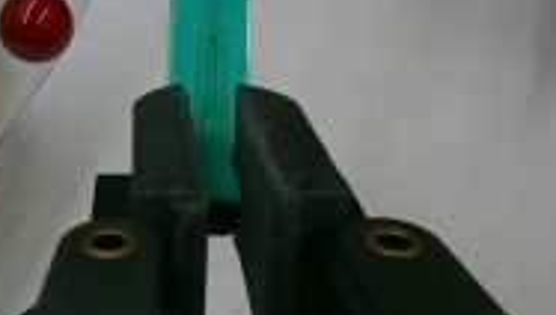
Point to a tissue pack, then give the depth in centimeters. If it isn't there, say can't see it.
can't see it
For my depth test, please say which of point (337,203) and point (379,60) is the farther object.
point (379,60)
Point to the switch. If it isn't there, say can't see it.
can't see it
